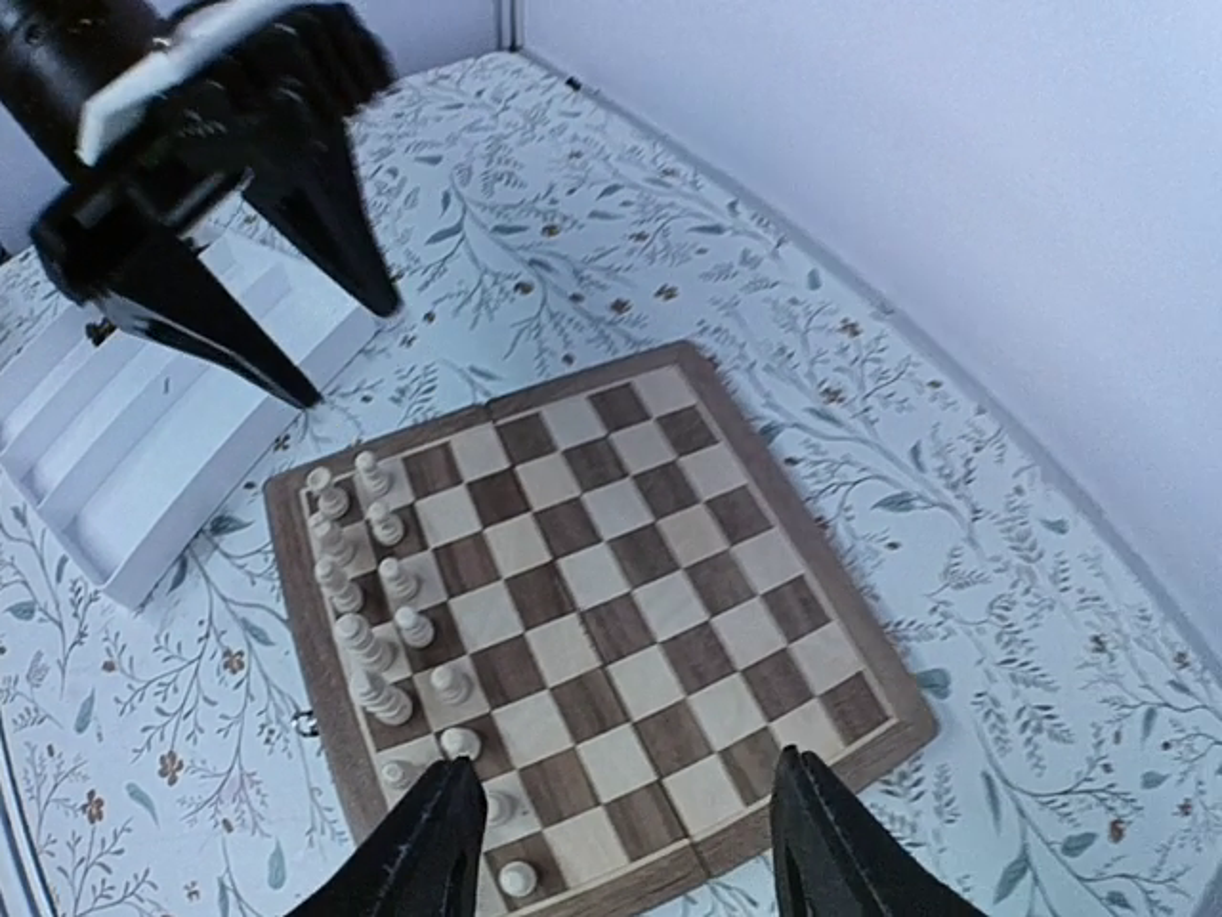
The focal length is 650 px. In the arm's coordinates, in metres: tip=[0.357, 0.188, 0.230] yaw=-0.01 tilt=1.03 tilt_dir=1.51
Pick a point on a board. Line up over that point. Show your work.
Board: at (655, 621)
Where the gripper would land: (593, 820)
Offset right in the picture ≈ 0.032 m
Offset up in the picture ≈ 0.097 m
Picture right, in the arm's axes = (cos(yaw), sin(yaw)) = (cos(-0.01), sin(-0.01)) = (1.000, -0.010)
Picture up, in the arm's axes = (-sin(yaw), cos(yaw)) = (0.010, 1.000)
Move = offset right · picture right + offset up · picture up = 0.032 · (1.000, -0.010) + 0.097 · (0.010, 1.000) = (0.033, 0.097) m
Target = tip + move = (0.357, 0.188) + (0.033, 0.097) = (0.390, 0.285) m
Distance to move = √(0.033² + 0.097²) = 0.102 m
Lined up to begin with (within 0.02 m)? 0.102 ≥ 0.02, so no
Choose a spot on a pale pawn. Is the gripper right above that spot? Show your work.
Pale pawn: at (333, 501)
Where the gripper would land: (593, 820)
Offset right in the picture ≈ -0.141 m
Offset up in the picture ≈ 0.156 m
Picture right, in the arm's axes = (cos(yaw), sin(yaw)) = (cos(-0.01), sin(-0.01)) = (1.000, -0.010)
Picture up, in the arm's axes = (-sin(yaw), cos(yaw)) = (0.010, 1.000)
Move = offset right · picture right + offset up · picture up = -0.141 · (1.000, -0.010) + 0.156 · (0.010, 1.000) = (-0.139, 0.157) m
Target = tip + move = (0.357, 0.188) + (-0.139, 0.157) = (0.218, 0.345) m
Distance to move = √((-0.139)² + 0.157²) = 0.210 m
Lined up (within 0.02 m)? 0.210 ≥ 0.02, so no
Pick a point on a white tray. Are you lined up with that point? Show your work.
White tray: at (128, 434)
Where the gripper would land: (593, 820)
Offset right in the picture ≈ -0.324 m
Offset up in the picture ≈ 0.214 m
Picture right, in the arm's axes = (cos(yaw), sin(yaw)) = (cos(-0.01), sin(-0.01)) = (1.000, -0.010)
Picture up, in the arm's axes = (-sin(yaw), cos(yaw)) = (0.010, 1.000)
Move = offset right · picture right + offset up · picture up = -0.324 · (1.000, -0.010) + 0.214 · (0.010, 1.000) = (-0.322, 0.217) m
Target = tip + move = (0.357, 0.188) + (-0.322, 0.217) = (0.035, 0.405) m
Distance to move = √((-0.322)² + 0.217²) = 0.388 m
Lined up (within 0.02 m)? 0.388 ≥ 0.02, so no
